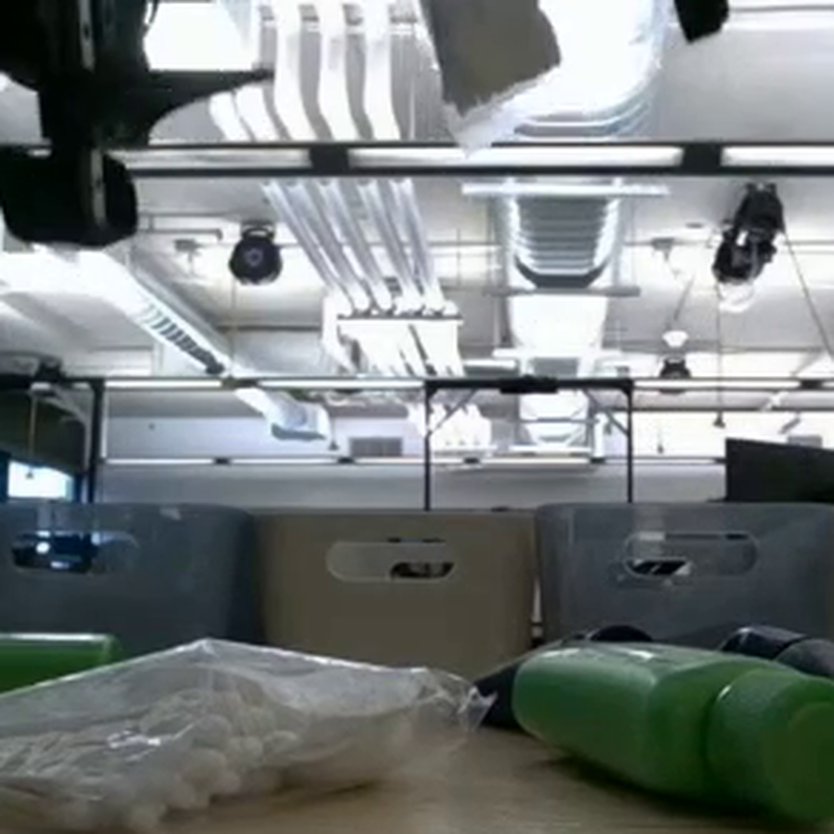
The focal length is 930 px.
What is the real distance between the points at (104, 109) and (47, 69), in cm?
3.1
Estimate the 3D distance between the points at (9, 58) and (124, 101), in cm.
5.4
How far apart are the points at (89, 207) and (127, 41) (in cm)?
10.4
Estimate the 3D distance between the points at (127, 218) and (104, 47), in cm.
8.4
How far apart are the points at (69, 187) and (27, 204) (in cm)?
1.9
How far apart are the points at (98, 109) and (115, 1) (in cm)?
10.9
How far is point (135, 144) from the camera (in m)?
0.415
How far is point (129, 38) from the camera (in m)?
0.452
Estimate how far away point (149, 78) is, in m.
0.375
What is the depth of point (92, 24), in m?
0.431
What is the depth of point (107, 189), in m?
0.431
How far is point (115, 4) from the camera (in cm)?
44.1
